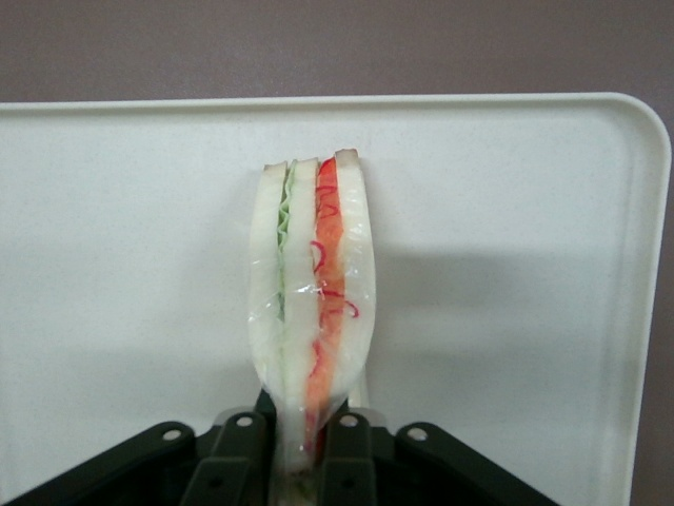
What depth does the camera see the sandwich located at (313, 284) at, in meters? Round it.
Approx. 0.14 m.
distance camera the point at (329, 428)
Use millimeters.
Approx. 116 mm.
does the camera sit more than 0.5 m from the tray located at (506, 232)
No.
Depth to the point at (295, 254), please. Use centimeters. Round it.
Approx. 15 cm.
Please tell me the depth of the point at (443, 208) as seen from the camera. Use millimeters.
Approx. 212 mm.
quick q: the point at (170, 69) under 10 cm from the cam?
No.
